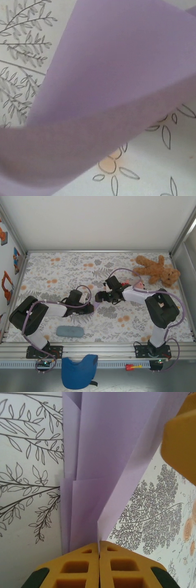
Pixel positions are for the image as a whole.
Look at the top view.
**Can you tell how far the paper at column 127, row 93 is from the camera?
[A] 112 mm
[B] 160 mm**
[A] 112 mm

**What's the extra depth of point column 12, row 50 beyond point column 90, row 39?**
24 mm.

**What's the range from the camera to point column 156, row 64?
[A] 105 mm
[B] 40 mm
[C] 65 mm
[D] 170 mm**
[A] 105 mm

